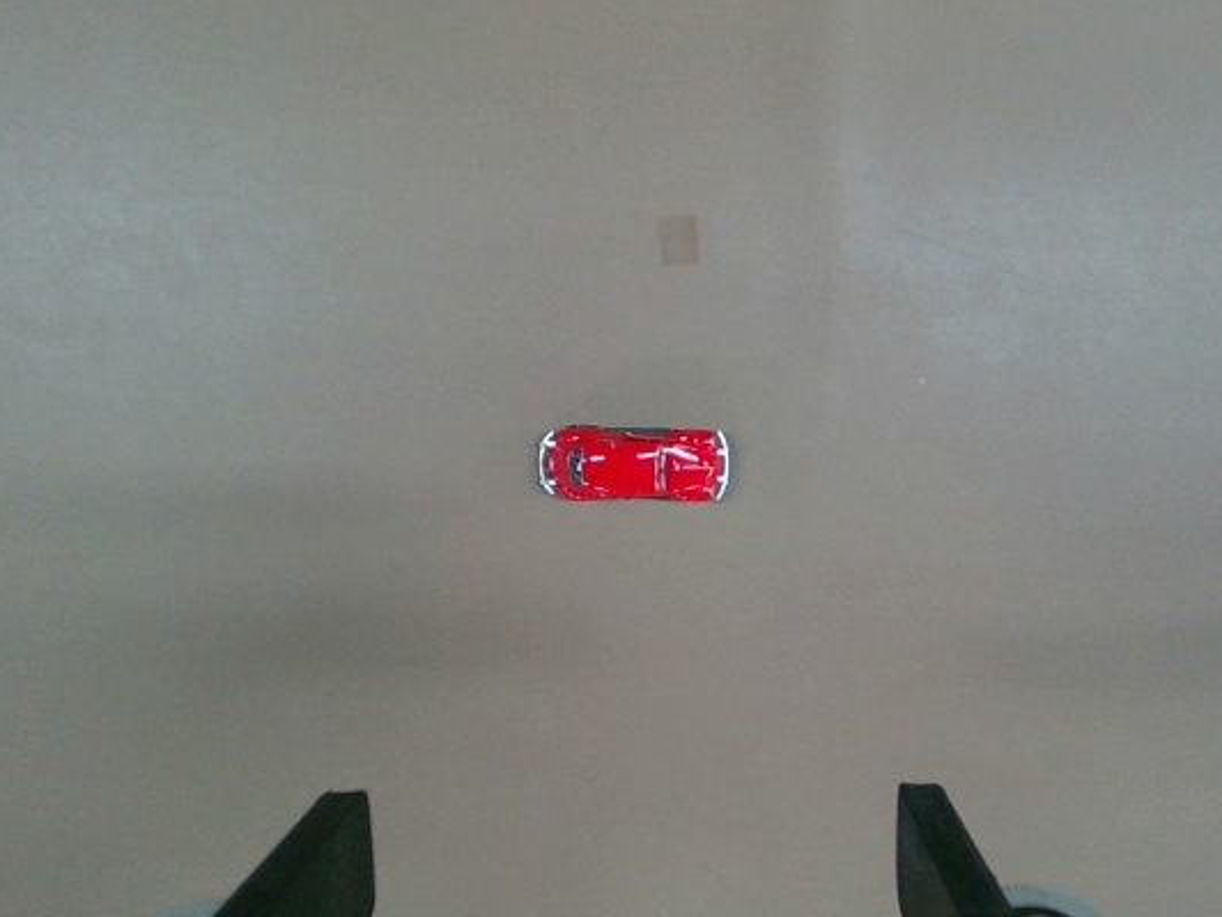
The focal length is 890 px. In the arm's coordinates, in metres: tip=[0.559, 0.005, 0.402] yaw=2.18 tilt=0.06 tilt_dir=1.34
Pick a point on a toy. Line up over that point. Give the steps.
Toy: at (632, 465)
Going straight down, the gripper lands at: (654, 487)
Error right in the picture ≈ -0.012 m
Error up in the picture ≈ 0.014 m
Picture right, in the arm's axes = (cos(yaw), sin(yaw)) = (cos(2.18), sin(2.18)) = (-0.572, 0.820)
Picture up, in the arm's axes = (-sin(yaw), cos(yaw)) = (-0.820, -0.572)
Move = error right × picture right + error up × picture up = -0.012 × (-0.572, 0.820) + 0.014 × (-0.820, -0.572) = (-0.005, -0.018) m
Goal = tip + move = (0.559, 0.005) + (-0.005, -0.018) = (0.554, -0.013) m
Length of the move = √((-0.005)² + (-0.018)²) = 0.019 m
Lined up to begin with (within 0.02 m)? 0.019 < 0.02, so yes
